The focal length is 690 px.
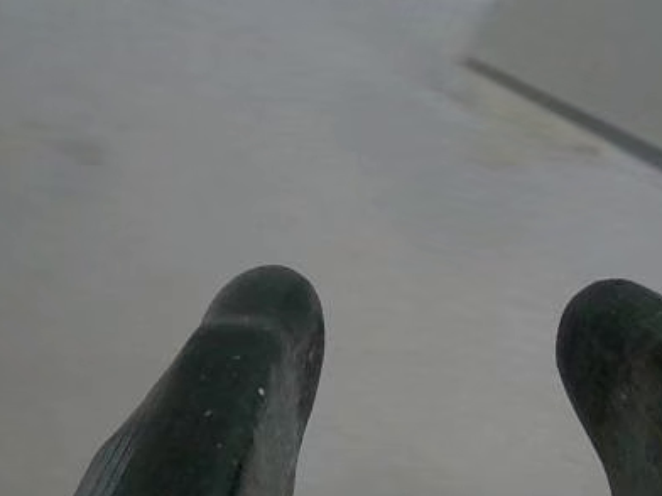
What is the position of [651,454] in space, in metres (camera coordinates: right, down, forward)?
(0.035, 0.023, 0.072)

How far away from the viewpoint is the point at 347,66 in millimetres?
399

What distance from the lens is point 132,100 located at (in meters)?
0.442

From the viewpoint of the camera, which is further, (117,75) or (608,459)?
(117,75)

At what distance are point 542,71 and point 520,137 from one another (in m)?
0.040

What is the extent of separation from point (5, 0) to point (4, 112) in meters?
0.072

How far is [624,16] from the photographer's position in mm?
349

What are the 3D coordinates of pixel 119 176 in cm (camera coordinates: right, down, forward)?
(-13.8, -4.7, 46.8)

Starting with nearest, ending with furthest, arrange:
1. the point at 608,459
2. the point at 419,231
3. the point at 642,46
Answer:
the point at 608,459, the point at 642,46, the point at 419,231

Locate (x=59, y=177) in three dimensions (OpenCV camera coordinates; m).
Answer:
(-0.180, -0.047, 0.479)

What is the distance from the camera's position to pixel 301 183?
43.9 centimetres

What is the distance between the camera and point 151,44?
1.386 feet

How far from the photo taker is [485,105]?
0.389 meters

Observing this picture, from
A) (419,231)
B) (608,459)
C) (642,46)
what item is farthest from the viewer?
(419,231)

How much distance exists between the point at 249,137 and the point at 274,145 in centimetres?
1.7

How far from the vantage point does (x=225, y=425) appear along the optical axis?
0.205 feet

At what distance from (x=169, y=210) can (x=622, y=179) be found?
28.9 centimetres

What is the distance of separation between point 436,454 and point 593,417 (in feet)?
1.450

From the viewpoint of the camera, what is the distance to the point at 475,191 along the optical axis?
41.4 centimetres

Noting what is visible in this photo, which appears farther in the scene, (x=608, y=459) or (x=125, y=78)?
(x=125, y=78)

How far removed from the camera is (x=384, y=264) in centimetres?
45.0

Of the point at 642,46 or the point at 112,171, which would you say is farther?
the point at 112,171
